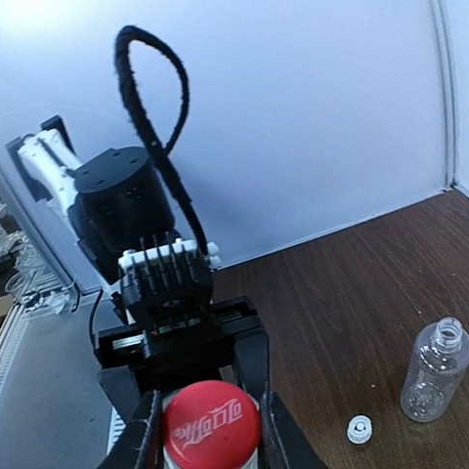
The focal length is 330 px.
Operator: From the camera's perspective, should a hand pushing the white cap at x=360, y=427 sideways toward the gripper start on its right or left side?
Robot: Right
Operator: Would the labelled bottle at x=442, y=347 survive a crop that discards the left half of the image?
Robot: Yes
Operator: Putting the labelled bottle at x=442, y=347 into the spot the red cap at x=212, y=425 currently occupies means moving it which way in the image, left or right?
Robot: Left
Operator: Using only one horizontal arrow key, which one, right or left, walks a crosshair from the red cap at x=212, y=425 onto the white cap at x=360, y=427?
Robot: Right
